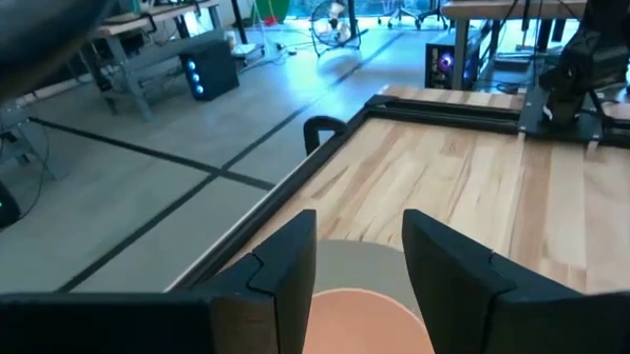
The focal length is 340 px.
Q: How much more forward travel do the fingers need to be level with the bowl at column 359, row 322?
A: Estimated 5.8in.
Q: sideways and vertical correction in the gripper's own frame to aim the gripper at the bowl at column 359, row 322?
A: The gripper should go 0.6in to the right and 7.2in down.
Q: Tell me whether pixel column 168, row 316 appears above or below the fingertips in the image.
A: In the image, pixel column 168, row 316 is below the fingertips.
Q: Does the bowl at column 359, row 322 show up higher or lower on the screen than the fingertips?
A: In the picture, the bowl at column 359, row 322 appears lower than the fingertips.
